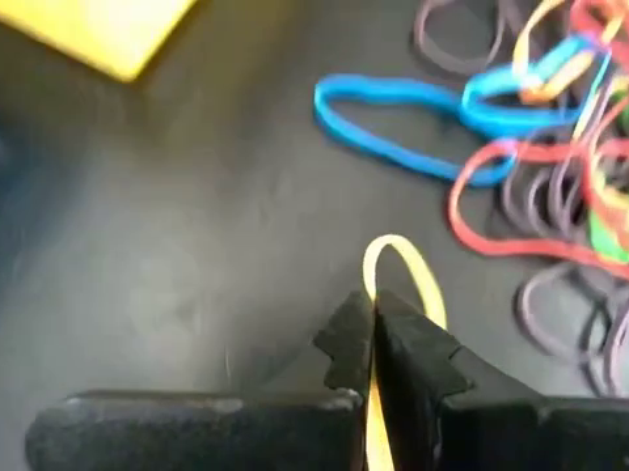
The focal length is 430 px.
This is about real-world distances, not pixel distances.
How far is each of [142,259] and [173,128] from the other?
0.152ft

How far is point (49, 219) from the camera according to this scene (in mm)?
131

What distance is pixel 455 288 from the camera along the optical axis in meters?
0.143

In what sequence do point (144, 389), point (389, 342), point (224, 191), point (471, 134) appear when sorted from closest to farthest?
point (389, 342), point (144, 389), point (224, 191), point (471, 134)

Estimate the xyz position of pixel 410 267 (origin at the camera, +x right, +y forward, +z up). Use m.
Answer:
(0.033, 0.143, -0.011)

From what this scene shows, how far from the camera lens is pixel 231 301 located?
0.132 meters

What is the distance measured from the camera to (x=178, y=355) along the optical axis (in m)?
0.125

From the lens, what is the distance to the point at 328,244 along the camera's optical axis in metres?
0.141

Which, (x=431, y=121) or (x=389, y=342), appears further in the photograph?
(x=431, y=121)

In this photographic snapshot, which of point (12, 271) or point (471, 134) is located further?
point (471, 134)

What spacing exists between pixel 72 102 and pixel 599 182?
0.184 m

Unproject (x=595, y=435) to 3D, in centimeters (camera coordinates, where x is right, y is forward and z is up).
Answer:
(2.3, 3.4, -1.7)

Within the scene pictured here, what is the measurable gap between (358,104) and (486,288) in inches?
3.20

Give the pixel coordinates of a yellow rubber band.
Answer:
[404,267]

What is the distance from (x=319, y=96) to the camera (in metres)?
0.154

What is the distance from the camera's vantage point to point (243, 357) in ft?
0.418

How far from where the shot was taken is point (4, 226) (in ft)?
0.421

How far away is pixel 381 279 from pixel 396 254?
0.40 inches
